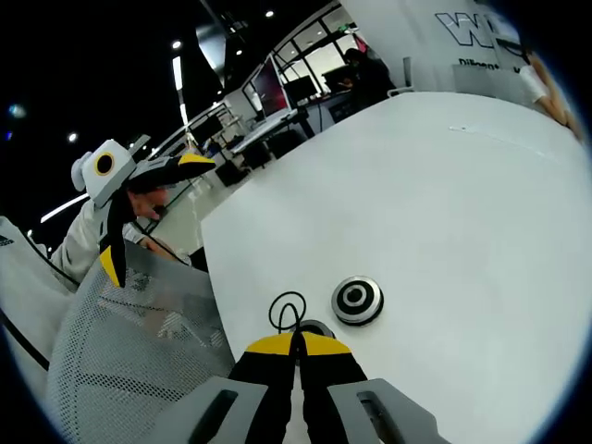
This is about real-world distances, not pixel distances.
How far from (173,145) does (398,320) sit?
542.2 centimetres

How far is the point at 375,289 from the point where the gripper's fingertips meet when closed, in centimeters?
6.3

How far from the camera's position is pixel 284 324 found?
18.1 centimetres

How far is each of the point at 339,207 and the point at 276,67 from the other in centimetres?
57.6

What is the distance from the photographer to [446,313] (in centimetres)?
11.4

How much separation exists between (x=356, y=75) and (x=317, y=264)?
2227mm

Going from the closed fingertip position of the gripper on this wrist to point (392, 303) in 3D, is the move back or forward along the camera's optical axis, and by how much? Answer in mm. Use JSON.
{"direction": "forward", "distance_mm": 20}

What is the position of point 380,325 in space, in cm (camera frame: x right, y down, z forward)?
(6.7, 7.3, 13.8)

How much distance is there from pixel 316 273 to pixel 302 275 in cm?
1.8

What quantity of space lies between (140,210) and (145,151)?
5.213 meters

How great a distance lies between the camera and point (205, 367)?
0.564 ft

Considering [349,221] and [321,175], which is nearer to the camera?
[349,221]

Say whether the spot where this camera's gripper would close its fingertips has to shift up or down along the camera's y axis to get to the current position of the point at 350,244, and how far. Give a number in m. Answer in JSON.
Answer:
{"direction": "up", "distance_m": 0.051}

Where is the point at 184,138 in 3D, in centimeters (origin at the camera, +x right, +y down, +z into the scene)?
(-286.1, -244.5, 388.6)

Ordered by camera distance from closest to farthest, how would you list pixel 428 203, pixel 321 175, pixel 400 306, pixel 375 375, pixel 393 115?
1. pixel 375 375
2. pixel 400 306
3. pixel 428 203
4. pixel 321 175
5. pixel 393 115

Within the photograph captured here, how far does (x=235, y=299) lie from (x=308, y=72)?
4.135 meters

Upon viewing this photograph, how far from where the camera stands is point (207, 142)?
117.86 inches

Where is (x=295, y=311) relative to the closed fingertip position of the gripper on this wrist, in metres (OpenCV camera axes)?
(-0.007, 0.011, 0.053)

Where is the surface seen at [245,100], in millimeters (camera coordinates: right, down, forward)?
(-1332, -3418, 3972)

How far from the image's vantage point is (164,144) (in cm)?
368.2

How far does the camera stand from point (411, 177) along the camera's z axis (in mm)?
243

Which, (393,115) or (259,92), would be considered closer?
(393,115)

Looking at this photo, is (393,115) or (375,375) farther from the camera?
(393,115)

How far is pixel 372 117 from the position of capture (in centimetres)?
52.4

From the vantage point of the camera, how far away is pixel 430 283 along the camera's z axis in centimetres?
13.8

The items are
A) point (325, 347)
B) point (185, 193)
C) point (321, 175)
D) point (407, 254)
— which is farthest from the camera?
point (185, 193)

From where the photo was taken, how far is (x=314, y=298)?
187mm
